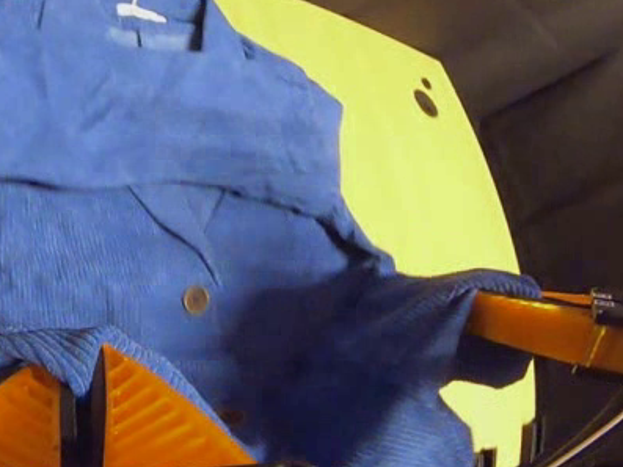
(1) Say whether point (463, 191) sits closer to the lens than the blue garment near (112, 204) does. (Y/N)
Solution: N.
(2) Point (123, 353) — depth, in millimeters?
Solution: Approximately 135 mm.
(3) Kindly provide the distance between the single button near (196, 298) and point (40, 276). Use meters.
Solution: Approximately 0.11 m.
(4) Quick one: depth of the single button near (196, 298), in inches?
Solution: Approximately 14 in.
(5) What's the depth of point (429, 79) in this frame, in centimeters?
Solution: Approximately 83 cm.
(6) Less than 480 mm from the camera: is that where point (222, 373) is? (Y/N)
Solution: Y.
